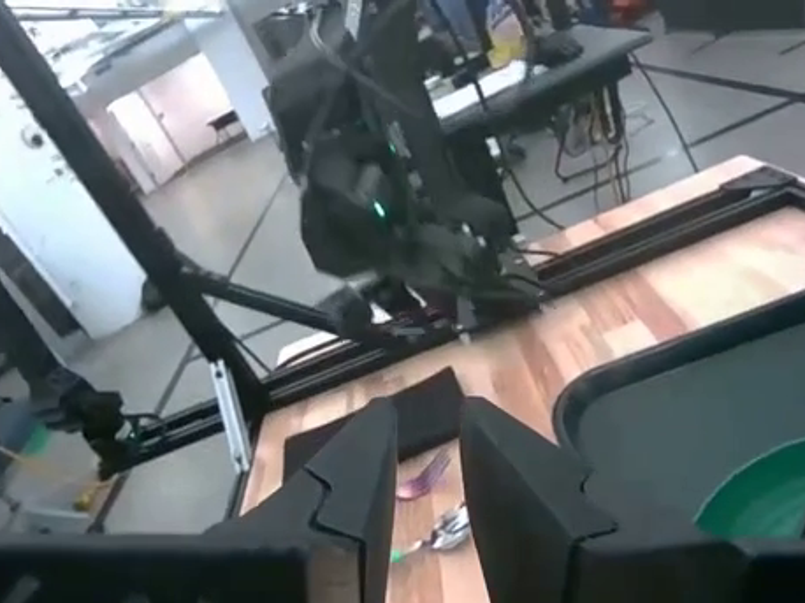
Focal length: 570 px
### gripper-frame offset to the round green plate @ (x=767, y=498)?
0.251 meters to the right / 0.185 meters down / 0.215 meters forward

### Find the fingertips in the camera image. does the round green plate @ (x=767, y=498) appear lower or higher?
lower

